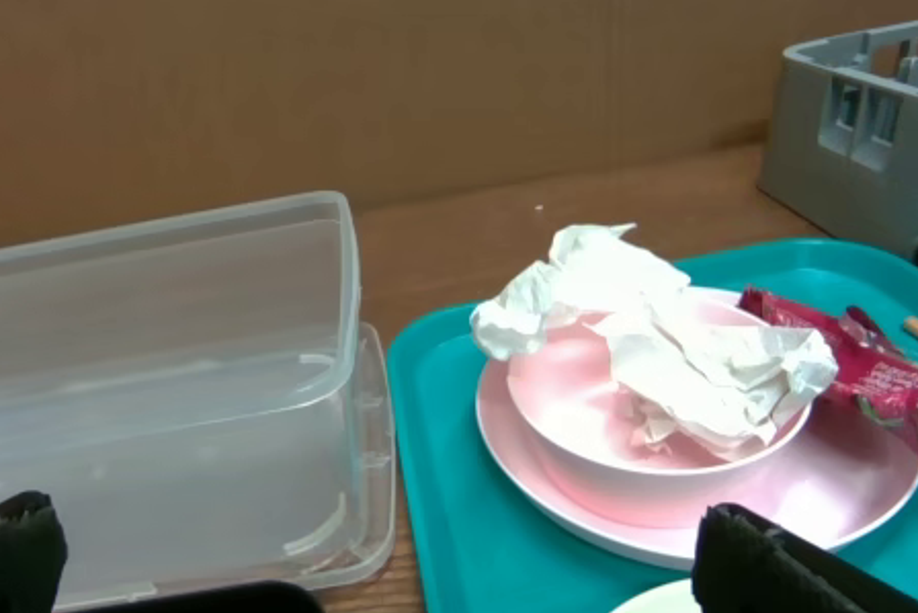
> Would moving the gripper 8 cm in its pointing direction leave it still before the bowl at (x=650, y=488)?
Yep.
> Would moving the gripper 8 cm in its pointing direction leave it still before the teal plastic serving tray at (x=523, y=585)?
Yep.
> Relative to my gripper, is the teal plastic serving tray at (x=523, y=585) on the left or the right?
right
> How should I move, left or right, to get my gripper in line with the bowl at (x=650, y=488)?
right
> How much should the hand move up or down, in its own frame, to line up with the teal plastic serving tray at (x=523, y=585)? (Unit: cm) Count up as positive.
-14.6
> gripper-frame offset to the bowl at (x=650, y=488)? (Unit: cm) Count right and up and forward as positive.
9.8, -9.7, 11.4
